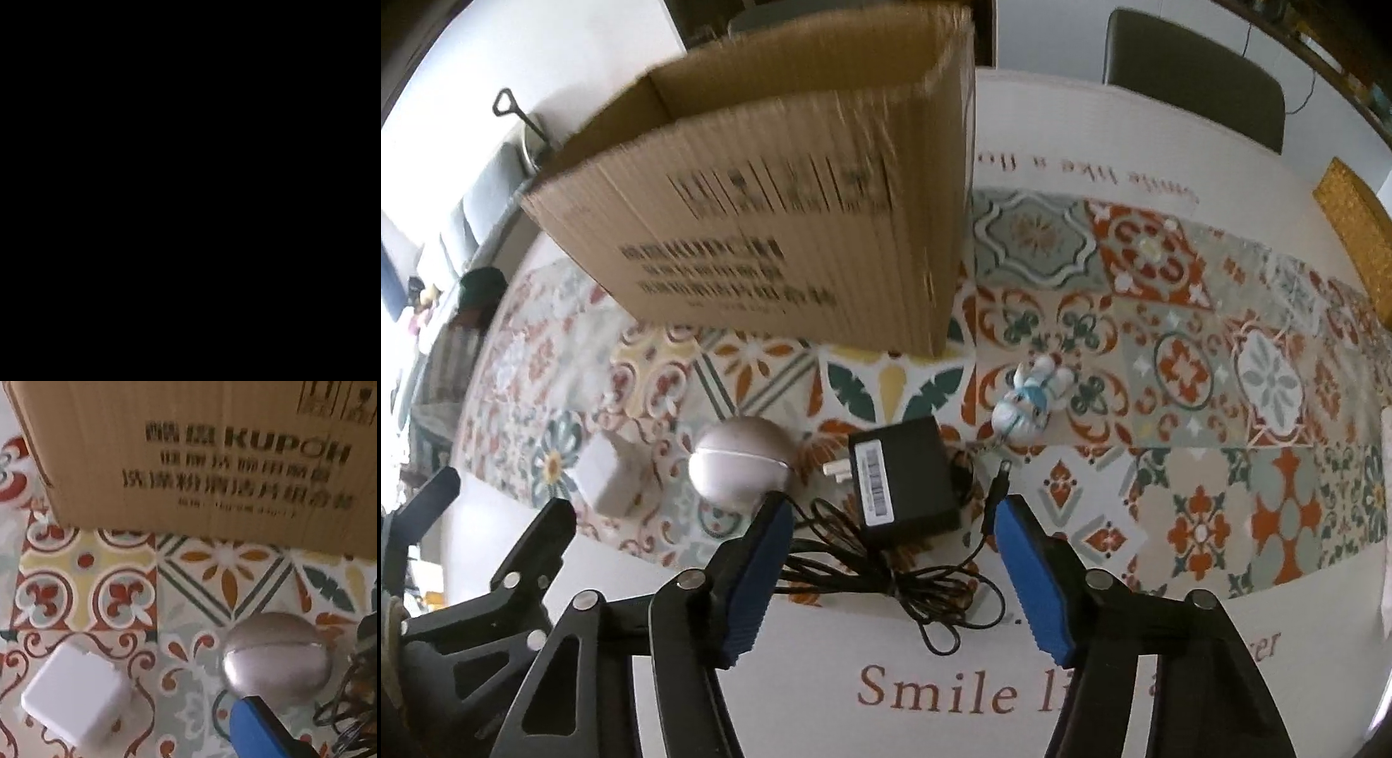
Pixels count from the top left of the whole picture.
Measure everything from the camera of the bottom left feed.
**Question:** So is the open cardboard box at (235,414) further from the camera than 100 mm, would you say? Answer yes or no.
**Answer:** Yes.

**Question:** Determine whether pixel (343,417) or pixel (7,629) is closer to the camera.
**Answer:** pixel (343,417)

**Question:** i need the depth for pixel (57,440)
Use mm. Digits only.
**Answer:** 185

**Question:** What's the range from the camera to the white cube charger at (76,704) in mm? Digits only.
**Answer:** 170

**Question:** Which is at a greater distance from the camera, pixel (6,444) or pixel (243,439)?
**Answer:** pixel (6,444)

